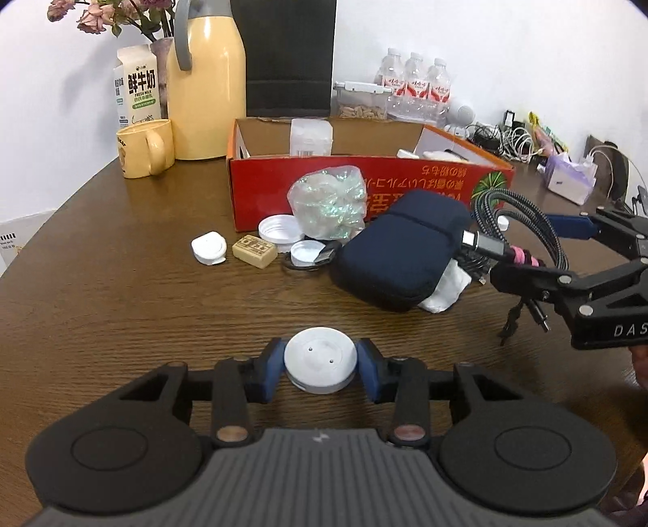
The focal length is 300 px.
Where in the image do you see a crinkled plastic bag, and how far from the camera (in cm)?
[328, 203], 21.8 cm

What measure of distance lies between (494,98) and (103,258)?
97.4 cm

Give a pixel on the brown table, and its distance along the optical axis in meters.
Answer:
(122, 284), 0.208 meters

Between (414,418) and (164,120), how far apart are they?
535mm

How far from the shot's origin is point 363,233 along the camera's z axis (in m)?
0.223

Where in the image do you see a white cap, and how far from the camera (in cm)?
(209, 247), 23.1 cm

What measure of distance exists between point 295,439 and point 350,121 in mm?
476

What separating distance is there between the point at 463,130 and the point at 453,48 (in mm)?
235

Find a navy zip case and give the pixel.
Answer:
(401, 260)

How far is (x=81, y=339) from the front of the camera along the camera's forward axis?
160mm

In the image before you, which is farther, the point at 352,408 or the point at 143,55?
the point at 143,55

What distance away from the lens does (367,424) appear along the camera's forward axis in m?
0.139

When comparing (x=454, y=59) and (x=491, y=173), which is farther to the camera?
(x=454, y=59)

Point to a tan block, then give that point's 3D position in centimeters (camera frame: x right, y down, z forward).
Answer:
(254, 251), at (-5.2, -1.5, 23.1)

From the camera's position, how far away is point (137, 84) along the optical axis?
0.400m

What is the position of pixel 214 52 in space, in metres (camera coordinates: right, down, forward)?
(-0.165, -0.335, 0.351)

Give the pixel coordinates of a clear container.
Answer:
(311,137)

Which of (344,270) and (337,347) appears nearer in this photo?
(337,347)

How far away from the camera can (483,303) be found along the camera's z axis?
216 mm

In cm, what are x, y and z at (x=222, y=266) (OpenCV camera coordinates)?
(-8.0, -0.4, 23.4)

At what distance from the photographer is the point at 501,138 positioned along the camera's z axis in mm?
684

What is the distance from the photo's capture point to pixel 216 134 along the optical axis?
0.431 meters

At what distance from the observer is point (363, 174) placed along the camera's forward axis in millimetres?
263
